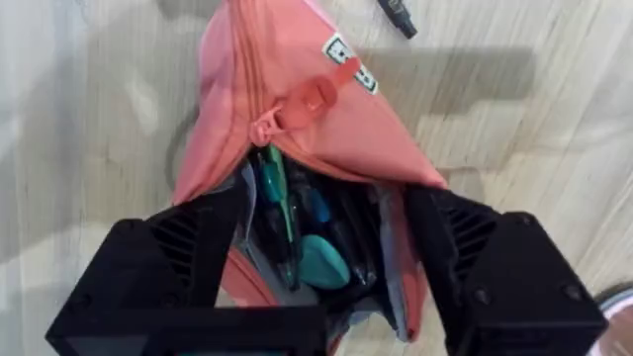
Query: What depth would a depth sensor at the camera report for the spot at pixel column 546, row 185? [cm] No need to be exact. Digits only.
Result: 24
Query: Depth reading at the spot at pixel column 105, row 321? [cm] No need to be exact. Digits only.
Result: 10
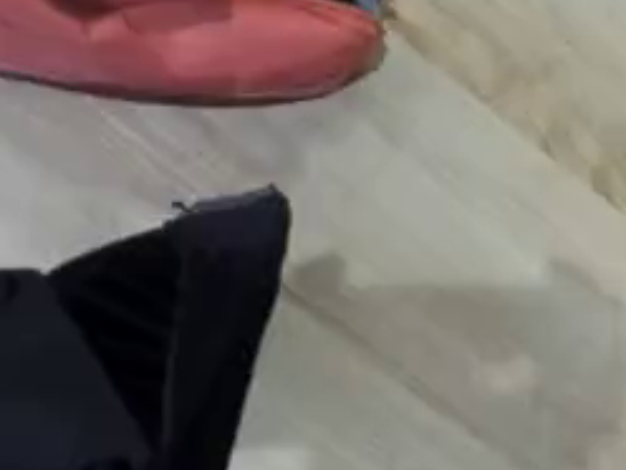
Query: What depth would a depth sensor at the camera report for the spot at pixel column 258, row 180? [cm] No need to be exact. Digits only.
Result: 46
Query: Depth reading at the spot at pixel column 79, row 243? [cm] No need to be exact. Digits only.
Result: 45
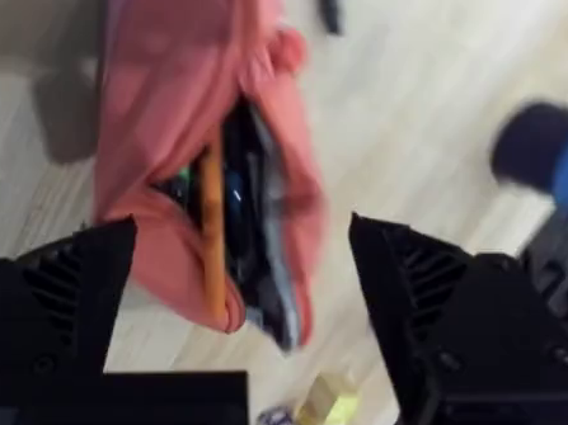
Query: What depth would a depth sensor at the camera report for the spot at pixel column 549, row 393? [cm] No need to be exact. Digits only.
Result: 11
Query: Depth reading at the spot at pixel column 27, row 292? [cm] No need to be exact. Digits only.
Result: 13
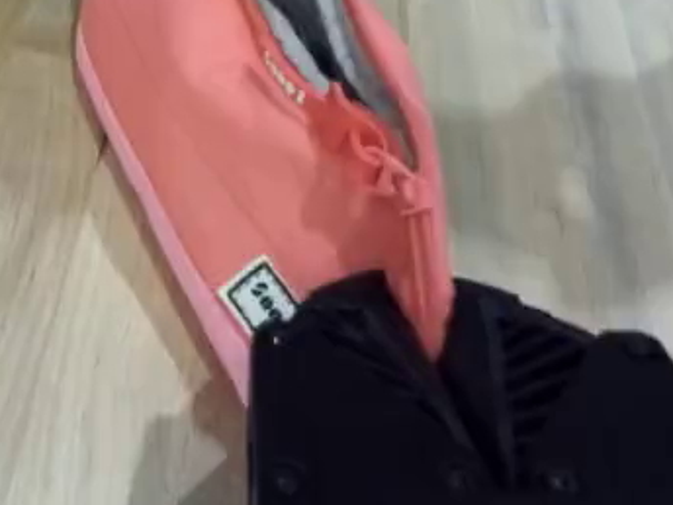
Query: What depth would a depth sensor at the camera report for the spot at pixel column 89, row 2? [cm] No need to be exact. Digits only.
Result: 22
Query: Depth reading at the spot at pixel column 642, row 6? [cm] No need to be exact. Digits only.
Result: 48
